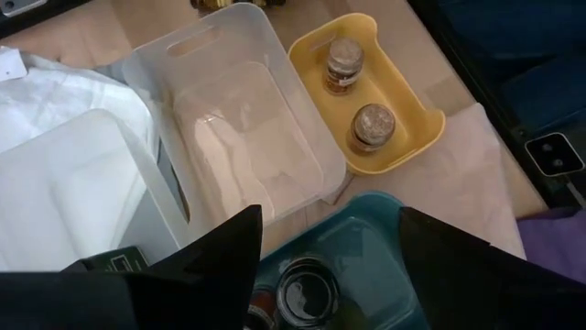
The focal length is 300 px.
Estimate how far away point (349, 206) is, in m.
0.26
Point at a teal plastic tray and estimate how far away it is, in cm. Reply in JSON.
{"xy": [352, 239], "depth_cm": 30.1}
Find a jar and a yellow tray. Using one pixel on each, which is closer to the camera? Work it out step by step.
Jar: at (346, 54), depth ~ 28.2 cm
Yellow tray: at (383, 88), depth ~ 33.3 cm
Compare the depths: 28.2 < 33.3
Answer: jar
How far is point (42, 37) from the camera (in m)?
0.36
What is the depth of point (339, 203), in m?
0.31
